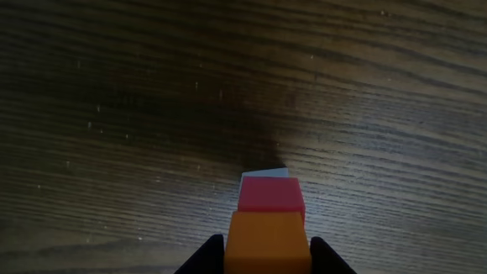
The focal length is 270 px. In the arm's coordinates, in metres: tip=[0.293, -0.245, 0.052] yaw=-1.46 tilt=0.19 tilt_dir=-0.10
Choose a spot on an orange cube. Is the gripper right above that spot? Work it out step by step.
Orange cube: pixel (267, 257)
Where the gripper would land: (263, 252)
Gap right in the image ≈ 0.000 m
Gap up in the image ≈ 0.010 m
Image right, in the arm's axes = (cos(yaw), sin(yaw)) = (cos(-1.46), sin(-1.46)) = (0.111, -0.994)
Image up, in the arm's axes = (-sin(yaw), cos(yaw)) = (0.994, 0.111)
Move = gap right × image right + gap up × image up = 0.000 × (0.111, -0.994) + 0.010 × (0.994, 0.111) = (0.010, 0.001) m
Goal = tip + move = (0.293, -0.245) + (0.010, 0.001) = (0.303, -0.244) m
Length of the move = √(0.010² + 0.001²) = 0.010 m
Lined up (within 0.02 m)? 0.010 < 0.02, so yes
